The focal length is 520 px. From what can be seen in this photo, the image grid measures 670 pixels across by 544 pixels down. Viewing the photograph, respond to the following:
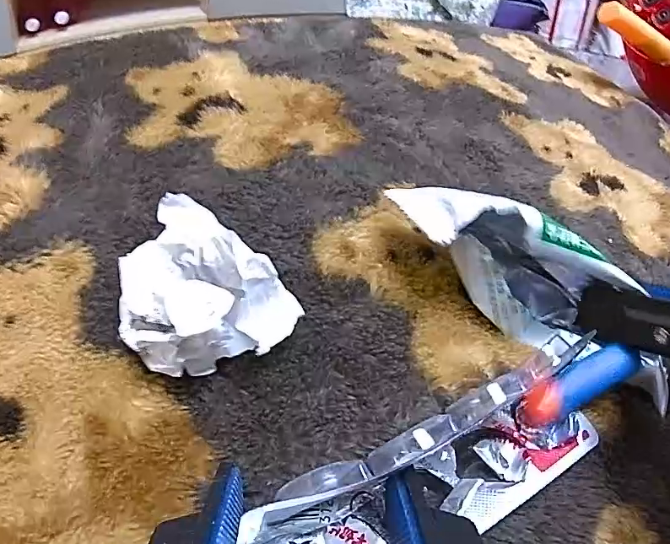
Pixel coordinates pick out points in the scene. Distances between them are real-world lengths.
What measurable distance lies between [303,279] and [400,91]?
168 mm

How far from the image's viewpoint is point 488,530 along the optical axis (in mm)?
122

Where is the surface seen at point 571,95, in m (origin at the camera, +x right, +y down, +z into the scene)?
(0.179, -0.139, 0.353)

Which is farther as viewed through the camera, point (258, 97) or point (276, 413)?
point (258, 97)

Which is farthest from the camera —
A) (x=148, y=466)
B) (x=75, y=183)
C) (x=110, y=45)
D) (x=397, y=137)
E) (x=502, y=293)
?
(x=110, y=45)

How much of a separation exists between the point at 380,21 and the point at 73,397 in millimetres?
367

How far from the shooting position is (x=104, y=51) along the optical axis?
29.5 centimetres

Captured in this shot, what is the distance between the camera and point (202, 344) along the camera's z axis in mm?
130

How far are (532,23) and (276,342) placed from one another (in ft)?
5.018

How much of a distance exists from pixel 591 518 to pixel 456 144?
18.9 centimetres

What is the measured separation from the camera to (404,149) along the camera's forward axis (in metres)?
0.244

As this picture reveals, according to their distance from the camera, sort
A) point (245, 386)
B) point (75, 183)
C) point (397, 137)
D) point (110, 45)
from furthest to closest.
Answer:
point (110, 45) → point (397, 137) → point (75, 183) → point (245, 386)

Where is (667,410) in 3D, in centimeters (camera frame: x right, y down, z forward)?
(12.3, 4.6, 15.8)

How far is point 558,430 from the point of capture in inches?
5.57

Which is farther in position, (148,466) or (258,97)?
(258,97)

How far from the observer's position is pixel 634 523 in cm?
12.6

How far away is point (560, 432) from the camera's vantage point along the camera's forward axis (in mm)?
142

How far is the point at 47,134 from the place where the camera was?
0.222 m

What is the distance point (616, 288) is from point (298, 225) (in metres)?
0.116

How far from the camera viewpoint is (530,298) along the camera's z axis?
0.170 metres

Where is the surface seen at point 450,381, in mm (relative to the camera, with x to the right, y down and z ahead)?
(36, 33, 154)

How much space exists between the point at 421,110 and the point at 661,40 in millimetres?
274

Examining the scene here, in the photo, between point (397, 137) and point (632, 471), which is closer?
point (632, 471)
